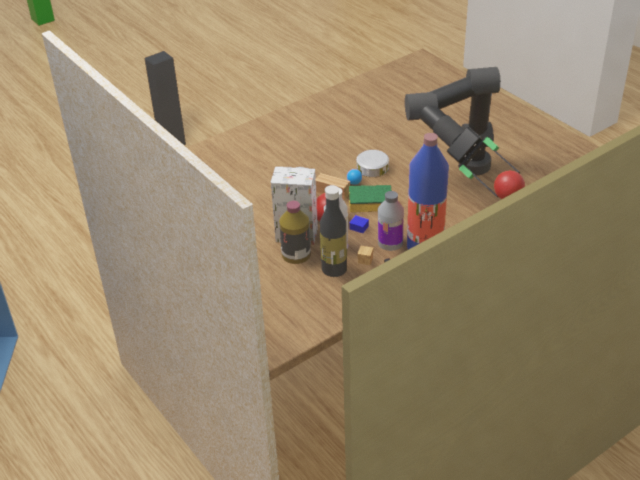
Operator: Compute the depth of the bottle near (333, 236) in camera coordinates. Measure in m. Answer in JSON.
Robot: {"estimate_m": 2.13}
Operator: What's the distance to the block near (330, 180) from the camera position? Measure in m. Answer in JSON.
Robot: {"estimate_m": 2.43}
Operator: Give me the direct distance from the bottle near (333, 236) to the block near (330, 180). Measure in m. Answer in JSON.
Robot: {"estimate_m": 0.33}
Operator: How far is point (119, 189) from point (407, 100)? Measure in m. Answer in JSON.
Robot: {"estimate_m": 0.72}
